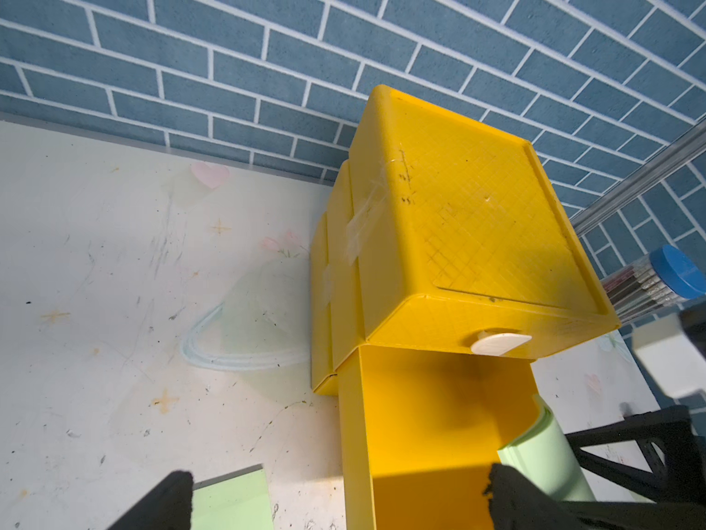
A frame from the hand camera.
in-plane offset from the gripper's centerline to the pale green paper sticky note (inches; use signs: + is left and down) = [+3.9, +8.3]
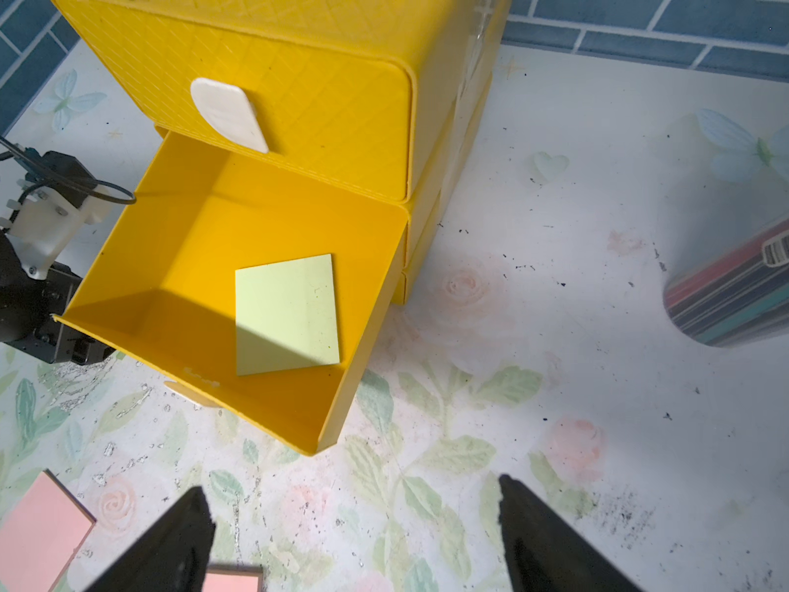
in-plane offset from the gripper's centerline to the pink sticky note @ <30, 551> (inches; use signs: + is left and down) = [+11.2, +8.9]
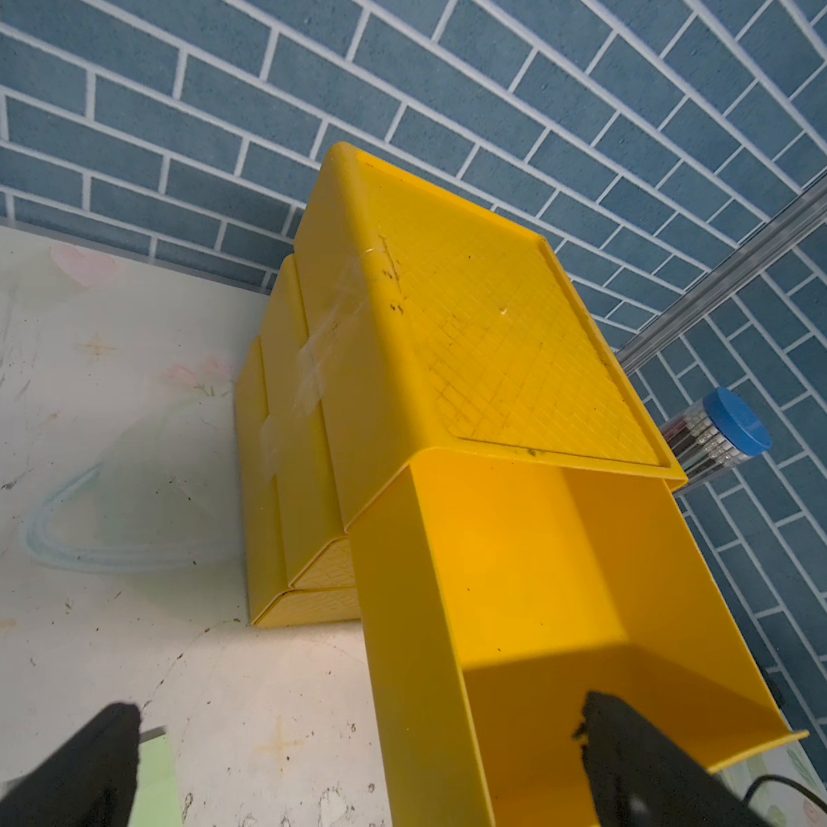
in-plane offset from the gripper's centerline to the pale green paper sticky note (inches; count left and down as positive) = [+4.5, +7.6]
